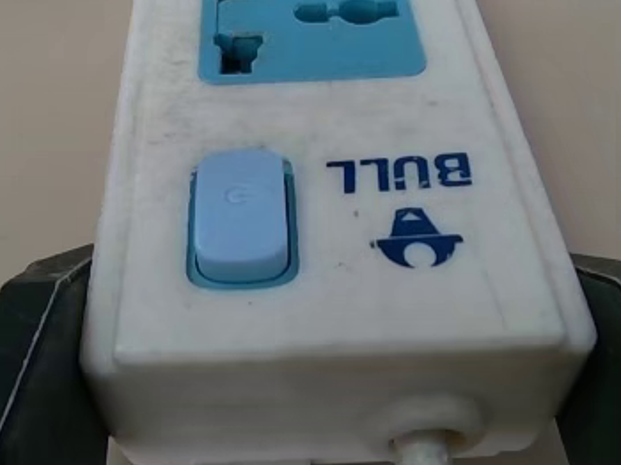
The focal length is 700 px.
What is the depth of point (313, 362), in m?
0.071
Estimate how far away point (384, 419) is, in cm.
7.8
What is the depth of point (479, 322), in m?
0.072
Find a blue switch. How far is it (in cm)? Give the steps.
Location: (242, 224)
Opposite edges: (192, 217), (288, 217)
Apparent size = 288 − 192 = 96 px
Actual size ≈ 1.1 cm
Distance = focal length × actual size ÷ apparent size = 700 × 1.1 ÷ 96 = 8.0 cm
